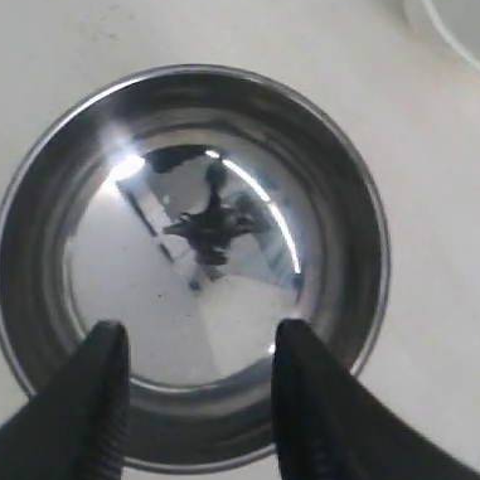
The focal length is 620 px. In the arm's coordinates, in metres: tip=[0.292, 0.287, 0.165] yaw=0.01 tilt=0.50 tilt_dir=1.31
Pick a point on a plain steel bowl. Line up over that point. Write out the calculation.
Plain steel bowl: at (155, 242)
Where the gripper would land: (147, 313)
Offset right in the image ≈ 0.002 m
Offset up in the image ≈ 0.031 m
Image right, in the arm's axes = (cos(yaw), sin(yaw)) = (cos(0.01), sin(0.01)) = (1.000, 0.010)
Image up, in the arm's axes = (-sin(yaw), cos(yaw)) = (-0.010, 1.000)
Move = offset right · image right + offset up · image up = 0.002 · (1.000, 0.010) + 0.031 · (-0.010, 1.000) = (0.002, 0.031) m
Goal = tip + move = (0.292, 0.287) + (0.002, 0.031) = (0.294, 0.318) m
Length of the move = √(0.002² + 0.031²) = 0.031 m
Lined up before the move (within 0.02 m)? 0.031 ≥ 0.02, so no
